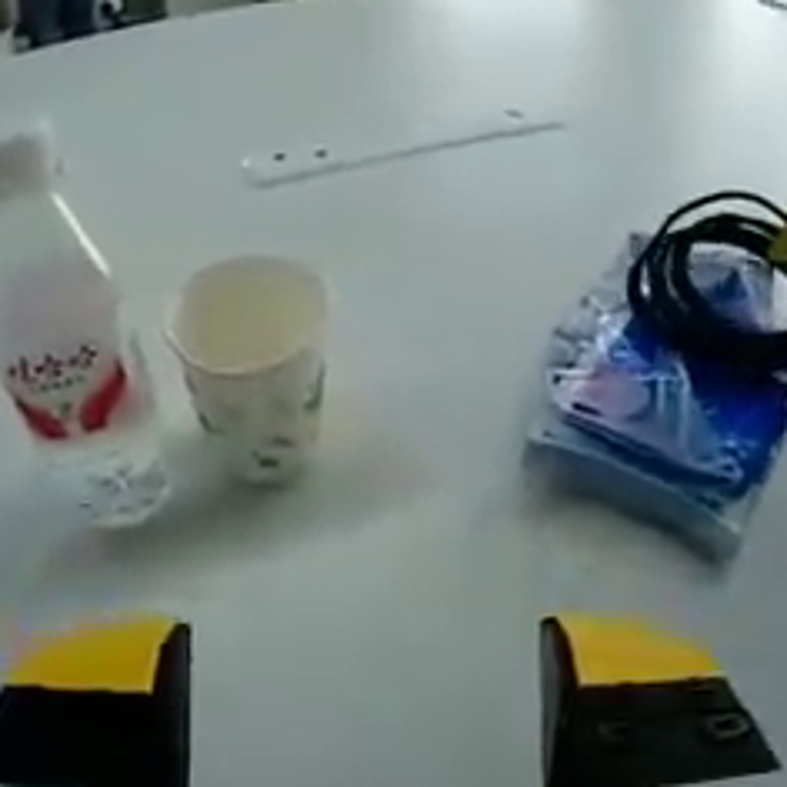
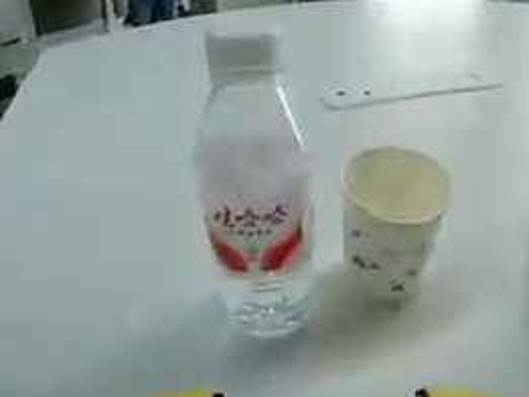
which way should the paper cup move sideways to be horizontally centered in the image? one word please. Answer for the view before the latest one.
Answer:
Right.
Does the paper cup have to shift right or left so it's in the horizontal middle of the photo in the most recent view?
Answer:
Left.
